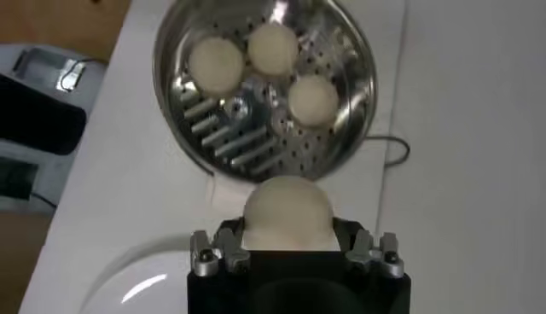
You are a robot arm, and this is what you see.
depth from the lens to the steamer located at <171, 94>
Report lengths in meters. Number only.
0.390
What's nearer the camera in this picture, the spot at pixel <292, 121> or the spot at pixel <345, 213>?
spot at pixel <292, 121>
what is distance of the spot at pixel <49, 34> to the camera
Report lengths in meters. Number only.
1.194
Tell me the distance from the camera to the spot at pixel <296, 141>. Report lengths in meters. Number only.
0.433
